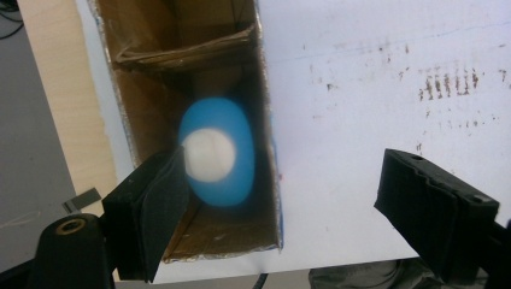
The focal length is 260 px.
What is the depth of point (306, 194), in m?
0.356
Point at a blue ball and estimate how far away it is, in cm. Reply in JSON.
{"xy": [215, 135], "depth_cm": 15.2}
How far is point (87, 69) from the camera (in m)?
0.342
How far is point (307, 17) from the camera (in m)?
0.313
